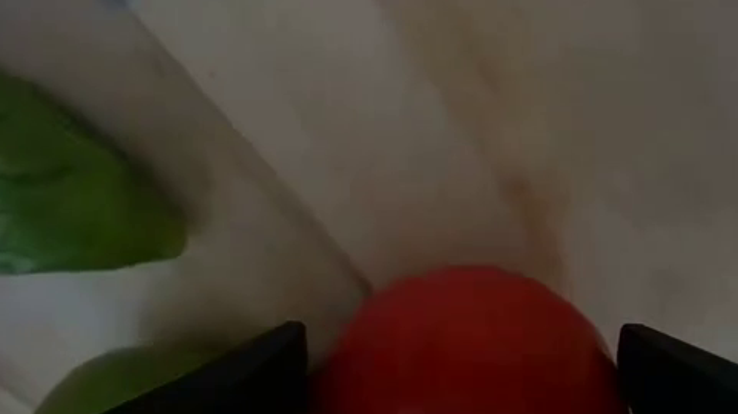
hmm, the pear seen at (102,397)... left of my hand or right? left
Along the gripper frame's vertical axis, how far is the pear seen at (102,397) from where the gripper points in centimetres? 2.0 cm down
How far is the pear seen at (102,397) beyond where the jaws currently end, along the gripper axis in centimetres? approximately 1.0 cm
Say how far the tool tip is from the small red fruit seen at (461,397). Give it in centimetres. approximately 1.9 cm
